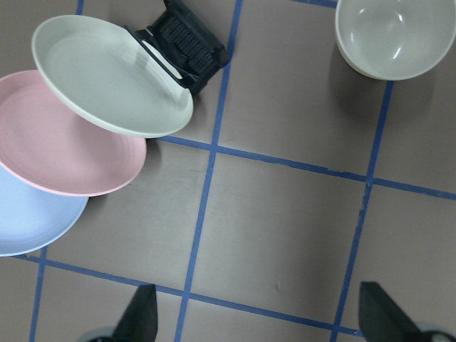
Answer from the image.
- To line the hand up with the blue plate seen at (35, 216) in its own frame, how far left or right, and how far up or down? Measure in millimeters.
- 298 millimeters to the left, 44 millimeters down
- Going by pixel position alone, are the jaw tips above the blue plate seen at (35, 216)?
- no
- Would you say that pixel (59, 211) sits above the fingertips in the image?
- yes
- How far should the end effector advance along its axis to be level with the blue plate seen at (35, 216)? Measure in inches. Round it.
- 12 inches
